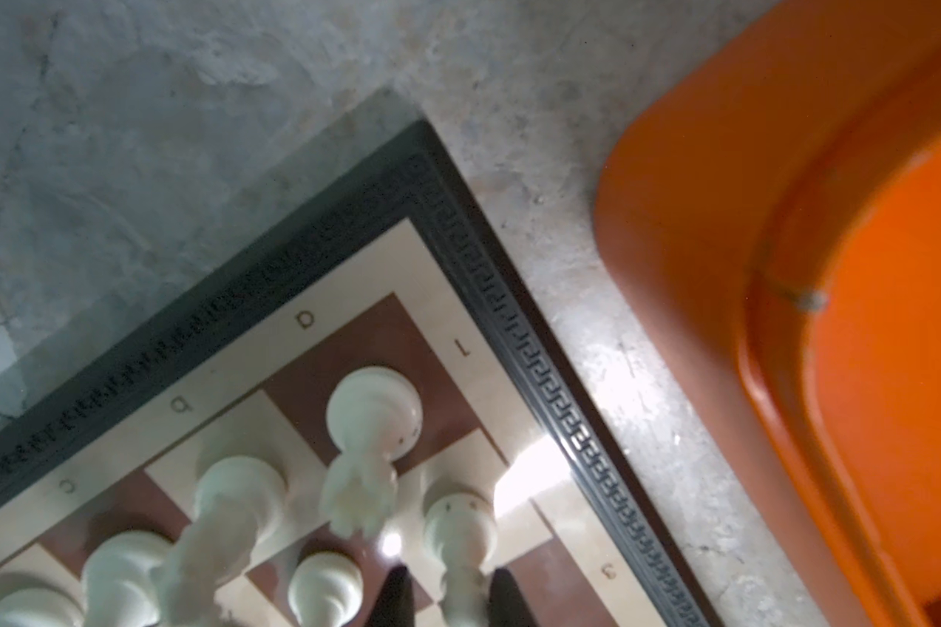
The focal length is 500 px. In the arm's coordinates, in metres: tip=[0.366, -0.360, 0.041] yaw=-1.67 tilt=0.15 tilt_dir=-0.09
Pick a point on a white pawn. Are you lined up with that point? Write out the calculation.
White pawn: at (327, 583)
Spot straight below the gripper: (444, 595)
Error right in the picture ≈ -0.024 m
Error up in the picture ≈ -0.007 m (measured in the arm's xy plane; from this camera angle, the point appears above the landing spot)
Picture right, in the arm's axes = (cos(yaw), sin(yaw)) = (cos(-1.67), sin(-1.67)) = (-0.099, -0.995)
Picture up, in the arm's axes = (-sin(yaw), cos(yaw)) = (0.995, -0.099)
Move = error right × picture right + error up × picture up = -0.024 × (-0.099, -0.995) + (-0.007) × (0.995, -0.099) = (-0.005, 0.025) m
New position = tip + move = (0.366, -0.360) + (-0.005, 0.025) = (0.361, -0.335) m
Distance to move = √((-0.005)² + 0.025²) = 0.025 m
Lined up (within 0.02 m)? 0.025 ≥ 0.02, so no
